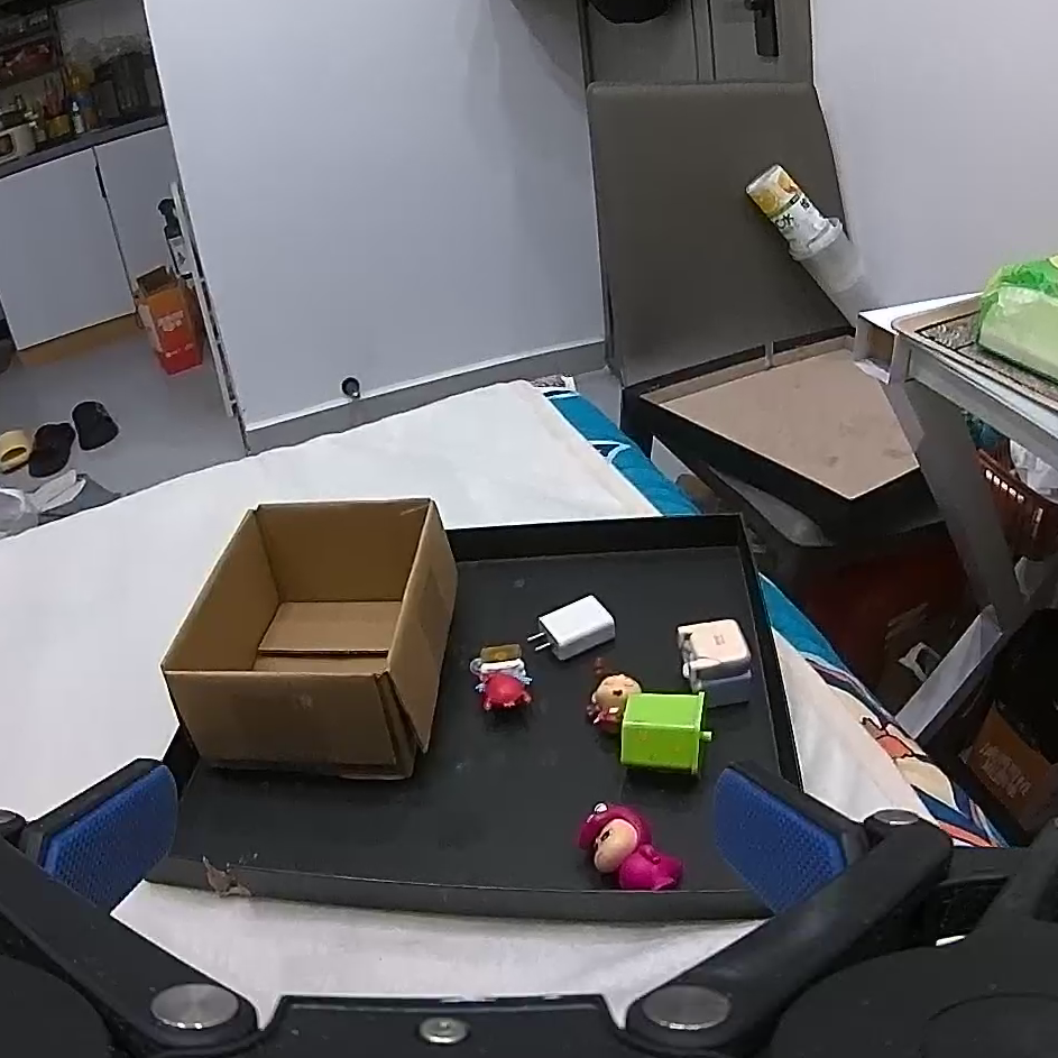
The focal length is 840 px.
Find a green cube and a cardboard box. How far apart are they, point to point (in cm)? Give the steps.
Green cube: at (659, 733), depth ≈ 49.6 cm
Cardboard box: at (304, 641), depth ≈ 66.3 cm
Gap across the image ≈ 24.7 cm
Depth gap = 66.3 − 49.6 = 16.7 cm
Total distance = √(gap across the image² + depth gap²) = √(24.7² + 16.7²) = 29.8 cm
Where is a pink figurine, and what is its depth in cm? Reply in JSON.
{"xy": [616, 834], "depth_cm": 45.5}
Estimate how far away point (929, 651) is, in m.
0.894
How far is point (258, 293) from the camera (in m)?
1.786
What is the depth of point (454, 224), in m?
1.811
